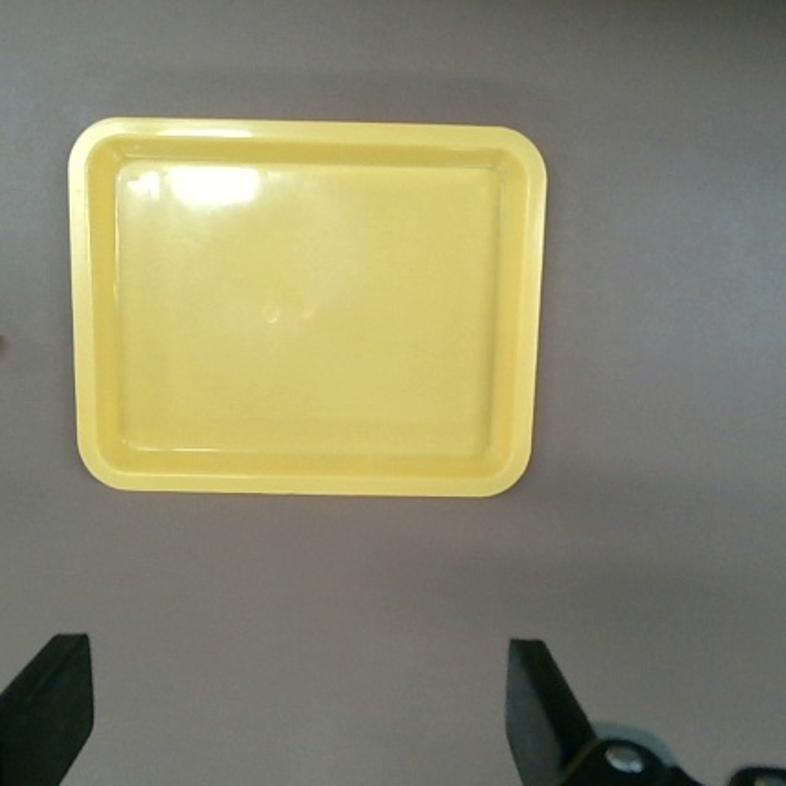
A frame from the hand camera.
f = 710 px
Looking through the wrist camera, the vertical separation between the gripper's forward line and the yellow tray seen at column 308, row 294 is 9.3 cm up.
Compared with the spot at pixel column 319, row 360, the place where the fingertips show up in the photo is lower.
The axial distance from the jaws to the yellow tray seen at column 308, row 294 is 38.2 cm.
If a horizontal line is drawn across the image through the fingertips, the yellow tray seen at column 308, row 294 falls above it.
